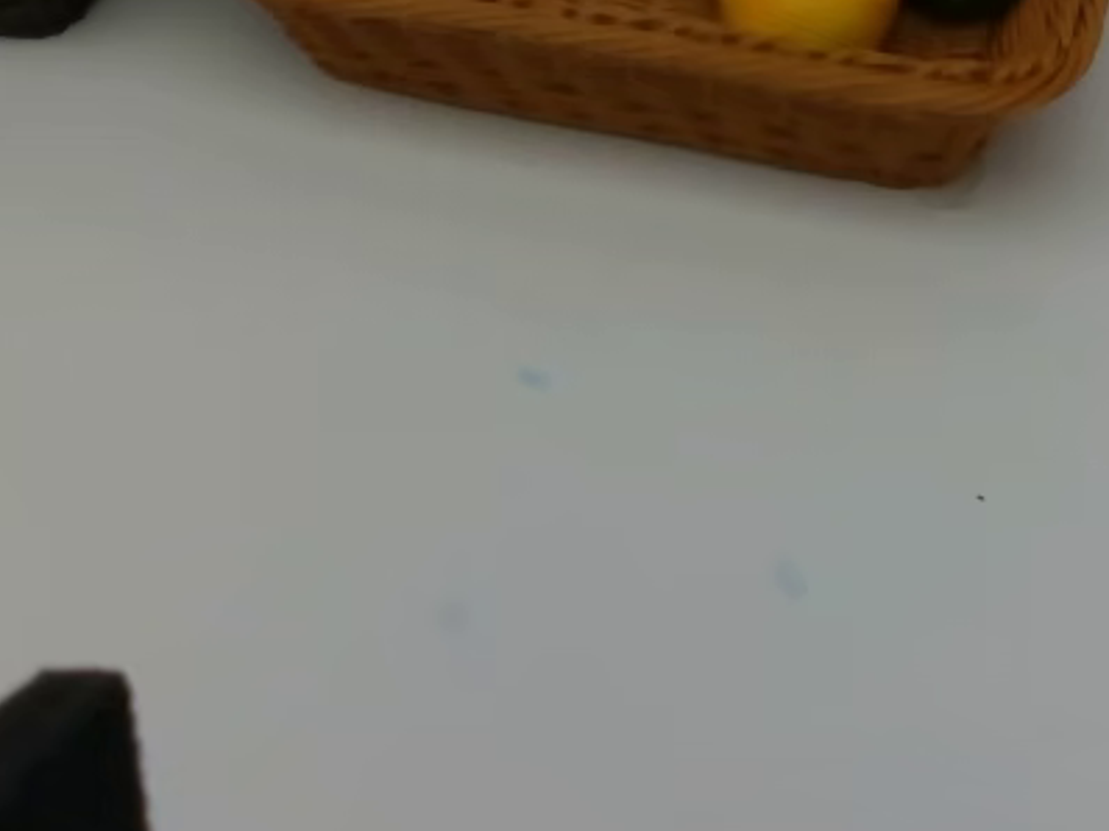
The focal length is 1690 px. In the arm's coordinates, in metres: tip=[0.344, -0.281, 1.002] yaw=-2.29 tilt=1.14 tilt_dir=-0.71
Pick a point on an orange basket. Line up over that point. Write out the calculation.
Orange basket: pixel (622, 68)
Spot straight below the gripper: below the image
Error right in the image ≈ -0.008 m
Error up in the image ≈ 0.365 m
Image right, in the arm's axes = (cos(yaw), sin(yaw)) = (cos(-2.29), sin(-2.29)) = (-0.659, -0.752)
Image up, in the arm's axes = (-sin(yaw), cos(yaw)) = (0.752, -0.659)
Move = error right · image right + error up · image up = -0.008 · (-0.659, -0.752) + 0.365 · (0.752, -0.659) = (0.280, -0.235) m
New position = tip + move = (0.344, -0.281) + (0.280, -0.235) = (0.624, -0.516) m
Distance to move = √(0.280² + (-0.235)²) = 0.366 m
Lined up to begin with (within 0.02 m)? 0.366 ≥ 0.02, so no
